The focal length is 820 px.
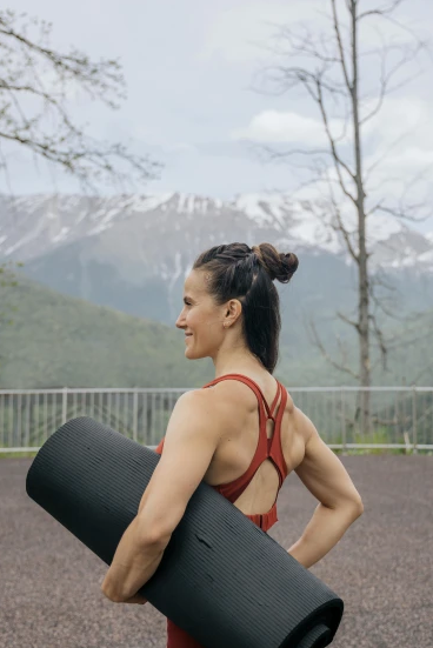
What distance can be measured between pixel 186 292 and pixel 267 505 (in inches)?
18.2

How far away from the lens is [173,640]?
1.55 m

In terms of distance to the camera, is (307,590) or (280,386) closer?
(307,590)

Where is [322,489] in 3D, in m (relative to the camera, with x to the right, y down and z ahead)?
(0.24, 0.38, 1.85)

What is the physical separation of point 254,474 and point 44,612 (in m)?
3.71

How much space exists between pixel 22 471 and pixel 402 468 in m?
5.44

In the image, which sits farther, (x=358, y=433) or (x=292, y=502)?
(x=358, y=433)

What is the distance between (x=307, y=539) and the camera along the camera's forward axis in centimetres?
182

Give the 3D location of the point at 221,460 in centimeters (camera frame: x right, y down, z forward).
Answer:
(1, 26, 154)

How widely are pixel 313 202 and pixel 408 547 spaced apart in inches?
504

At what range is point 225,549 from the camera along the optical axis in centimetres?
143

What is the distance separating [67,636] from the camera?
437 centimetres

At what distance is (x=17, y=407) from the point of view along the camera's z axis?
13.8 metres

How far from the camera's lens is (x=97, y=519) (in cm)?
152

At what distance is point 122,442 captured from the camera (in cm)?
160

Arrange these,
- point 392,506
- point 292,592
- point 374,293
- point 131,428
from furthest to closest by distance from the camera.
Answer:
1. point 374,293
2. point 131,428
3. point 392,506
4. point 292,592

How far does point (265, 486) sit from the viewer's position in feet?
5.40

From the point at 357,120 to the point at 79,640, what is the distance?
49.1ft

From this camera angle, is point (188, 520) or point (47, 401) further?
point (47, 401)

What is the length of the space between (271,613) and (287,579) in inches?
2.6

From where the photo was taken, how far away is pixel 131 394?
1384 cm

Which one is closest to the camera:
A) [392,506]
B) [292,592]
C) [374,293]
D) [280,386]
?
[292,592]

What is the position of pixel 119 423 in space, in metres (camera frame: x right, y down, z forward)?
(-1.57, 1.62, 13.38)
